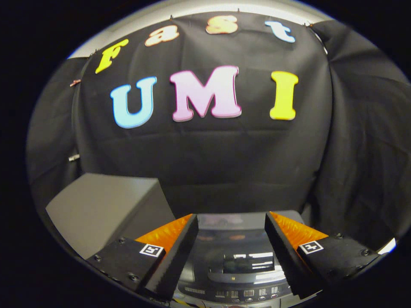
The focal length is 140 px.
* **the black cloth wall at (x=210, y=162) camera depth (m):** 0.776
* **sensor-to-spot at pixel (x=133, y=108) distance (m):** 0.713
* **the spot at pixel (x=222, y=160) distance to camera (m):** 0.763
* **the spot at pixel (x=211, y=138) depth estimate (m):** 0.732
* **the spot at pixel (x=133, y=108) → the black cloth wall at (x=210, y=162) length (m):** 0.618
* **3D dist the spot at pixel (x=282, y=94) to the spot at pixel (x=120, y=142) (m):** 1.050
